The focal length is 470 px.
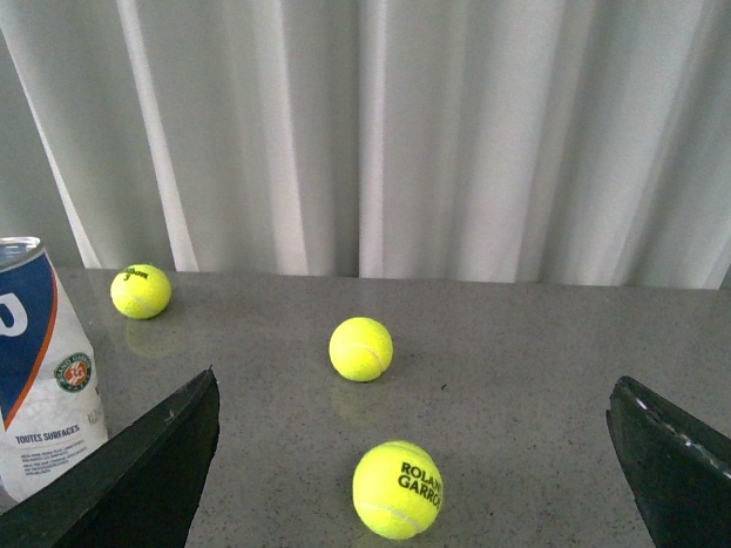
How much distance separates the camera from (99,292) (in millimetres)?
674

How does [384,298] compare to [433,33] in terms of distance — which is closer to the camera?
[433,33]

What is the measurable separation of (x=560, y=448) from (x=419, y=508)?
0.575 ft

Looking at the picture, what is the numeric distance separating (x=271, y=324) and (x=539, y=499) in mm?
370

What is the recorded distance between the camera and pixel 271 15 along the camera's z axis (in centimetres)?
53.0

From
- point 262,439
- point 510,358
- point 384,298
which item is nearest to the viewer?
point 262,439

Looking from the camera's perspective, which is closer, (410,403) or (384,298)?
(410,403)

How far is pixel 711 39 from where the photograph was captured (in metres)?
0.55

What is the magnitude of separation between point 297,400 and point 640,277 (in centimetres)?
57.9

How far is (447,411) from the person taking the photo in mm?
473

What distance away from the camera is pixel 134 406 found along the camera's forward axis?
1.556 ft

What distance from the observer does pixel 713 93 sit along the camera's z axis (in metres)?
0.58

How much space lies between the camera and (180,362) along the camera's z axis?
1.768ft

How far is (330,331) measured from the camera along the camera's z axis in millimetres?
595

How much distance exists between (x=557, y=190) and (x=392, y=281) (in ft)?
0.89

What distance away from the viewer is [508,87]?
57.2cm

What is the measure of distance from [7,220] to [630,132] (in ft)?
2.90

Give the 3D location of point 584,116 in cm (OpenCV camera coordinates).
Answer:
(29.0, -20.8, 61.4)

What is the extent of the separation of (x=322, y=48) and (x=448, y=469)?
0.49 m

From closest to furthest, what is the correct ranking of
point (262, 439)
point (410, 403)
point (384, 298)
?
1. point (262, 439)
2. point (410, 403)
3. point (384, 298)

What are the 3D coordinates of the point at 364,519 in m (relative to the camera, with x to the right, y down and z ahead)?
(-0.001, 0.180, 0.338)

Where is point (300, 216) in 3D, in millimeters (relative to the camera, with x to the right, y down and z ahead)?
(-90, -81, 659)

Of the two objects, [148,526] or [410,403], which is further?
[410,403]
